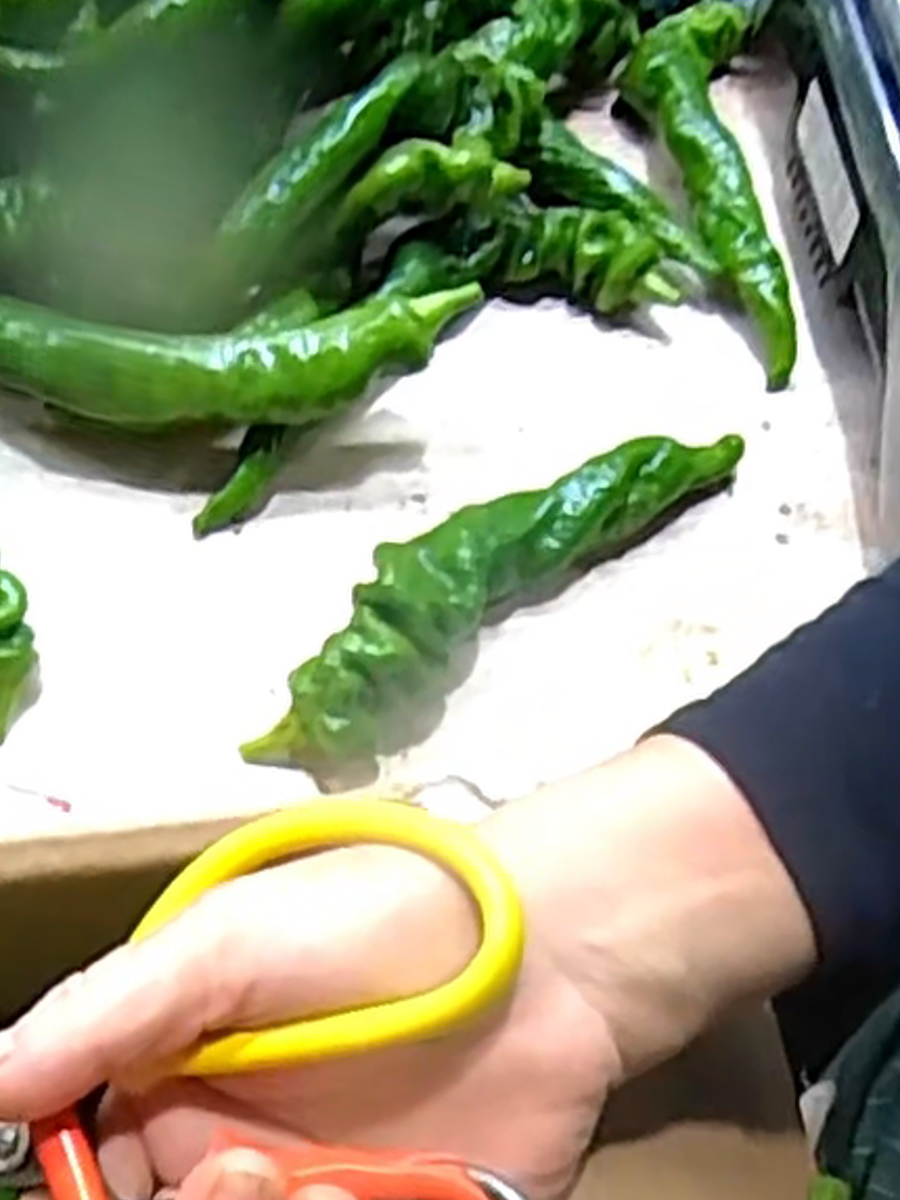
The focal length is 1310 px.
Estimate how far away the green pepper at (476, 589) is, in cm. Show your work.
Opposite edges: (246, 760), (669, 436)
True size ≈ 19.5 cm
Size in the image = √((669 − 246)² + (760 − 436)²) = 533 px
Depth = focal length × true size / size in the image = 1310 × 19.5 / 533 = 47.9 cm
